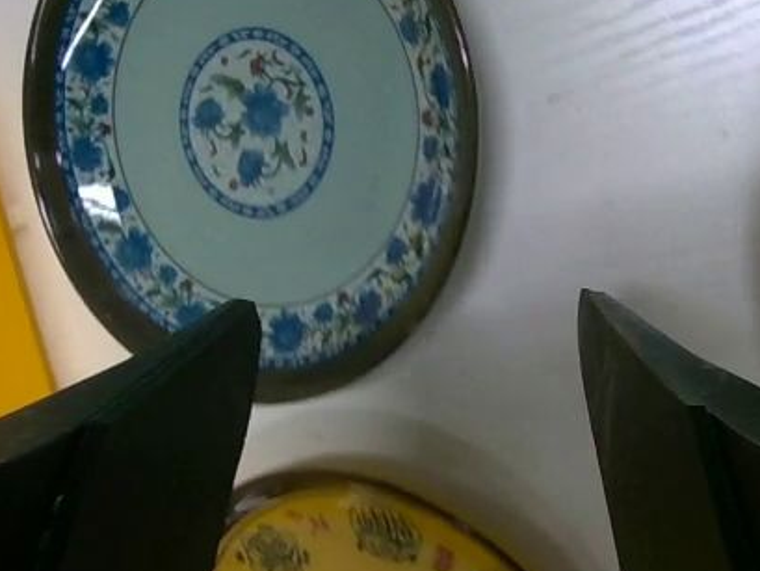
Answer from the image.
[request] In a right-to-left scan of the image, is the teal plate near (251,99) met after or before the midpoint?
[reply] After.
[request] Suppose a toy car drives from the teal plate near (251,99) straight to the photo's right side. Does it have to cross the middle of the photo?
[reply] Yes.
